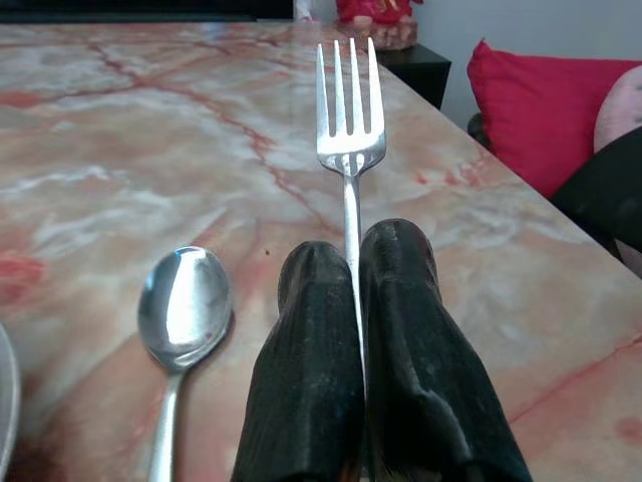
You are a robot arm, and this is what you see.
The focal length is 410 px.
depth margin the surface at (404, 27) over the silver fork at (351, 148) - 1.135m
the spoon at (185, 306) distance to camera - 0.181m
the surface at (432, 192) distance from viewpoint - 0.300m
lens-to-surface at (600, 225) distance - 0.549m
depth of the surface at (452, 302) - 0.214m
